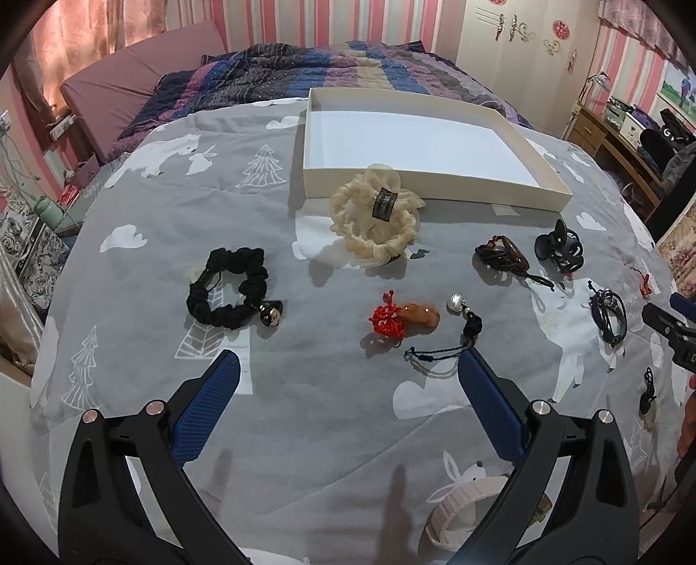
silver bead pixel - column 455, row 303
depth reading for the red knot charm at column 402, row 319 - 18 cm
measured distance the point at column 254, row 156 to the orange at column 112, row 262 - Not in the image
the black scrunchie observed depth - 19 cm
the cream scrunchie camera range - 21 cm
